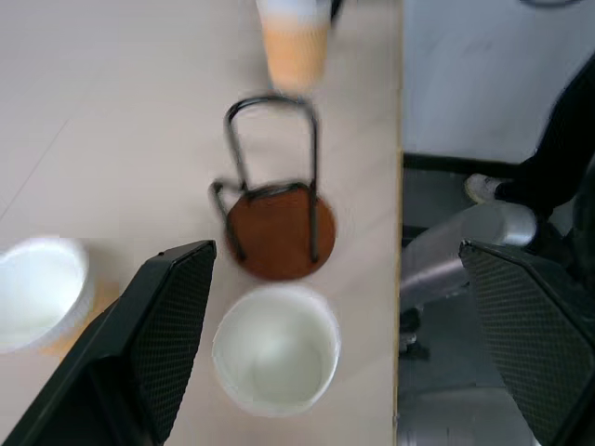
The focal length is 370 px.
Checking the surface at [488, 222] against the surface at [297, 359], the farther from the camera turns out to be the surface at [488, 222].
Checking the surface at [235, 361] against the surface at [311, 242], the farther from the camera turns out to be the surface at [311, 242].
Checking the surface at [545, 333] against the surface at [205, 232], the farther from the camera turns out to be the surface at [205, 232].
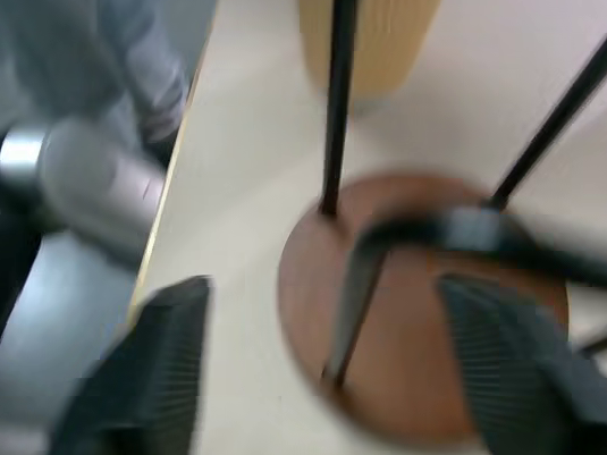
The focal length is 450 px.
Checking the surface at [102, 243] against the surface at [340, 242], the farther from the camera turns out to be the surface at [102, 243].
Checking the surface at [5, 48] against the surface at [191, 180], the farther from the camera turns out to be the surface at [5, 48].
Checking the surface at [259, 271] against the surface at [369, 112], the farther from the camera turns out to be the surface at [369, 112].
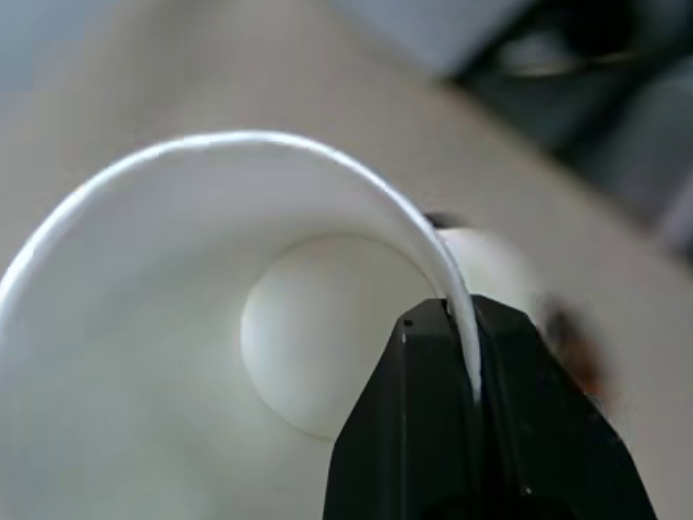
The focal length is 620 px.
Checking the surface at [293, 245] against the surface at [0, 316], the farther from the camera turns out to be the surface at [293, 245].
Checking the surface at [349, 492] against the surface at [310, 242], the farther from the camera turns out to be the surface at [310, 242].
